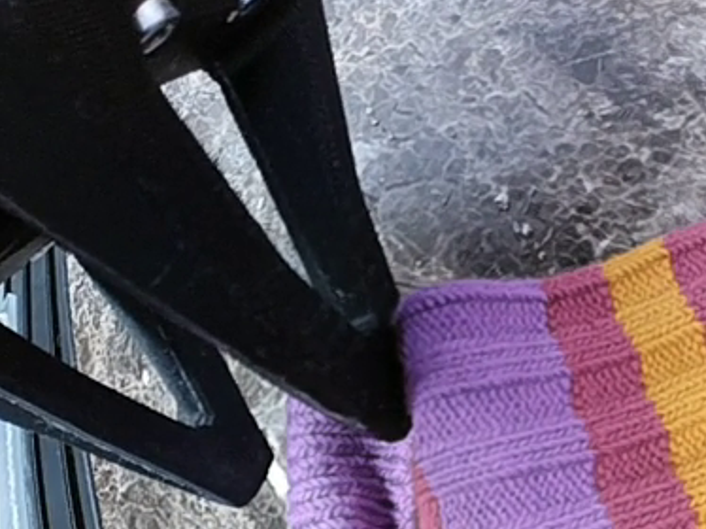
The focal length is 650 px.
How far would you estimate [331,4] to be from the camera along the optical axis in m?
0.179

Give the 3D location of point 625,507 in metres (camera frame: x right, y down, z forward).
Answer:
(0.032, 0.028, 0.068)

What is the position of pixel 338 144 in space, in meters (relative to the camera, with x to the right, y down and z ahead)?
(-0.002, -0.017, 0.092)

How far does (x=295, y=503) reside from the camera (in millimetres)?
96

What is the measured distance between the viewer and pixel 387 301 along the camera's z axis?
0.094 m

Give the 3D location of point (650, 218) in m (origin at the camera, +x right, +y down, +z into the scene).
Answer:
(0.045, -0.008, 0.090)

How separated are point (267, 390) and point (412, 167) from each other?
5.8 cm

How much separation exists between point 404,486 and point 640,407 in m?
0.038

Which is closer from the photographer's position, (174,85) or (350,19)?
(350,19)

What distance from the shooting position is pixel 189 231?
0.203 ft

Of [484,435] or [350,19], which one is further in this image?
[350,19]

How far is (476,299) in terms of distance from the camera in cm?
8.8

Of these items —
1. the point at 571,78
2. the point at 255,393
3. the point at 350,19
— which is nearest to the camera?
the point at 571,78

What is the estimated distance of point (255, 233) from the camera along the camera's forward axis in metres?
0.070

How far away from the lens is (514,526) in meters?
0.072

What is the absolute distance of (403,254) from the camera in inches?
4.92

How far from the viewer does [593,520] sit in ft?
0.226

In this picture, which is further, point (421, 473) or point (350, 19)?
point (350, 19)

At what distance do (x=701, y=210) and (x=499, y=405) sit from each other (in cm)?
4.2

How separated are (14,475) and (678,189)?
10.19 inches

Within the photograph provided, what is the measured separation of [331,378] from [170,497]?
0.326 feet

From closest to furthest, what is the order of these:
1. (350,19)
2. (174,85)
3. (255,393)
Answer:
(255,393)
(350,19)
(174,85)

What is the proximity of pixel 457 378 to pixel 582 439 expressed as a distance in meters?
0.018
